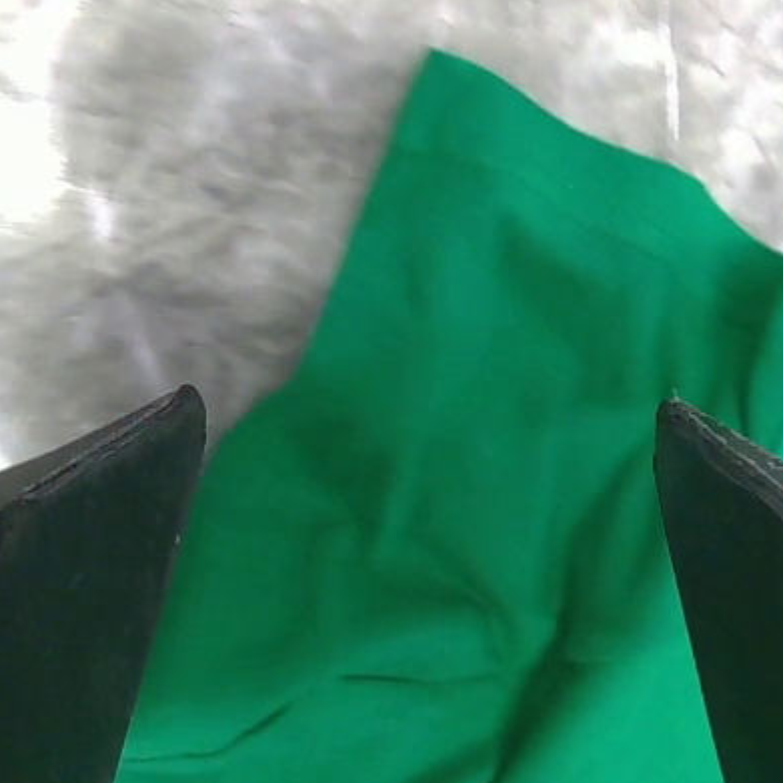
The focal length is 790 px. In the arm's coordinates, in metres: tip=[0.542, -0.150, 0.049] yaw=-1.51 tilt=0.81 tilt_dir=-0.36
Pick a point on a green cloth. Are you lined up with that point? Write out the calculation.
Green cloth: at (423, 605)
Spot straight below the gripper: (385, 384)
Gap right in the image ≈ 0.010 m
Gap up in the image ≈ -0.056 m
Image right, in the arm's axes = (cos(yaw), sin(yaw)) = (cos(-1.51), sin(-1.51)) = (0.061, -0.998)
Image up, in the arm's axes = (-sin(yaw), cos(yaw)) = (0.998, 0.061)
Move = gap right · image right + gap up · image up = 0.010 · (0.061, -0.998) + (-0.056) · (0.998, 0.061) = (-0.055, -0.013) m
New position = tip + move = (0.542, -0.150) + (-0.055, -0.013) = (0.487, -0.163) m
Length of the move = √((-0.055)² + (-0.013)²) = 0.057 m
Lined up (within 0.02 m)? 0.057 ≥ 0.02, so no
